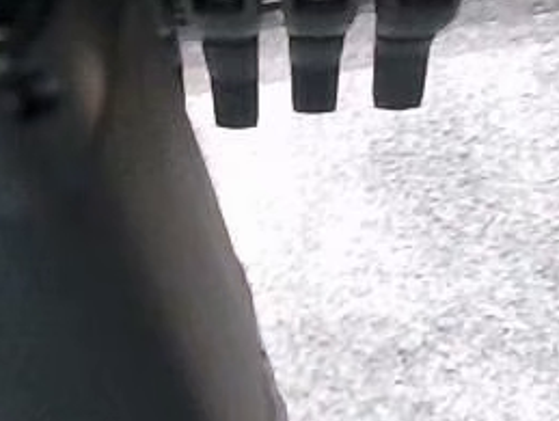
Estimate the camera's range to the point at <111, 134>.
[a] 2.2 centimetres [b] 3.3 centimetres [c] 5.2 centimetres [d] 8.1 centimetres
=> c
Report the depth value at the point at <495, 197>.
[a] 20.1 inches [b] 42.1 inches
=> a
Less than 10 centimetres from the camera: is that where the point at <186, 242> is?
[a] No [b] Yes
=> b
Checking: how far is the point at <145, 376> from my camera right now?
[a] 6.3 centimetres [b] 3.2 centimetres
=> a
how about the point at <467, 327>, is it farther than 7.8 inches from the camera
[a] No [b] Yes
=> b
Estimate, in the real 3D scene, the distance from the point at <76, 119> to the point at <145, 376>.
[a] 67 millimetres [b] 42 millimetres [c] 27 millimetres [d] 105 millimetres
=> c
